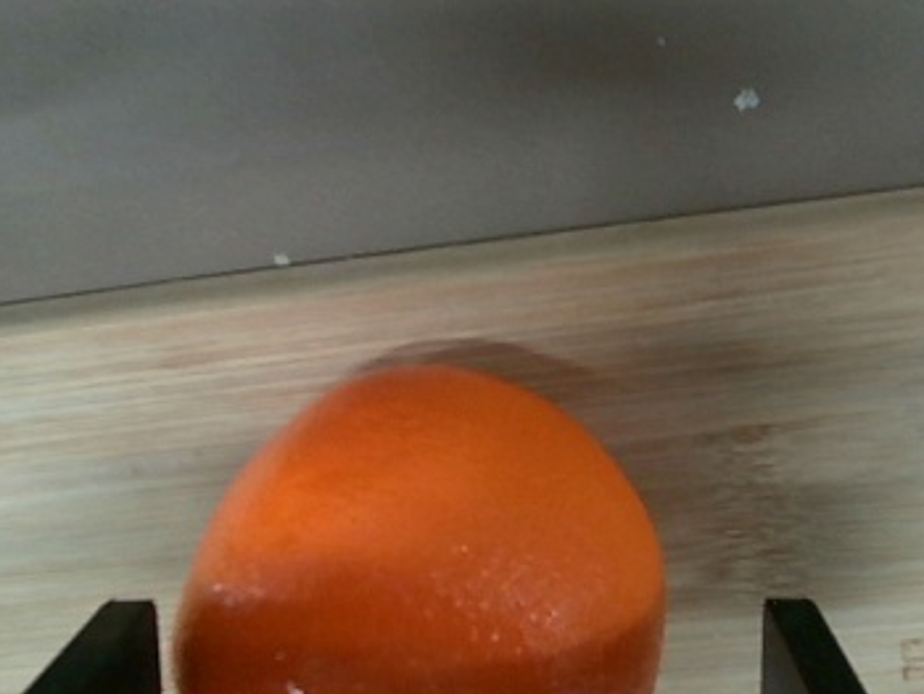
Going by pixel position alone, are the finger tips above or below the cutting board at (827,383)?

In the image, the finger tips are below the cutting board at (827,383).

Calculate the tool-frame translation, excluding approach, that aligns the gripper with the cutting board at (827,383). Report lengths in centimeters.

Move 6.2 cm to the right and 3.5 cm up.

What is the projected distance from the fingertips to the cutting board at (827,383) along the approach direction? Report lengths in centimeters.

Roughly 1.7 cm.

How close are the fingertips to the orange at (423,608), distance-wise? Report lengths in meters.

Roughly 0.034 m.

